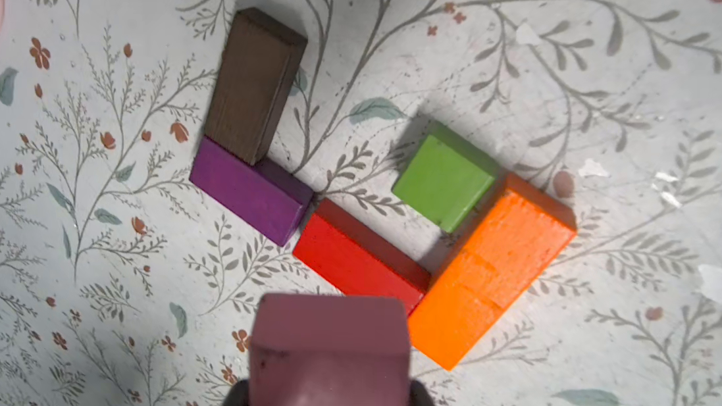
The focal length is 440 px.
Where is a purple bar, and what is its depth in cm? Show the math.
Position in the image: (251, 188)
Edges: (199, 148), (300, 222)
Size in pixels = √((300 - 199)² + (222 - 148)²) = 125 px
Real size ≈ 6.0 cm
Depth = focal length · real size / size in pixels = 440 · 6.0 / 125 = 21.1 cm
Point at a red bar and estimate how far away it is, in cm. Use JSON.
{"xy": [361, 256], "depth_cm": 20.2}
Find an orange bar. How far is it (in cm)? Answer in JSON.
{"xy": [489, 271], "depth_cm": 17.9}
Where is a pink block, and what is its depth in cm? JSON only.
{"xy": [326, 377], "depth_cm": 7.7}
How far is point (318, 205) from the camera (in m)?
0.208
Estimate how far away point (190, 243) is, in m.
0.264
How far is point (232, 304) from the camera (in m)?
0.269
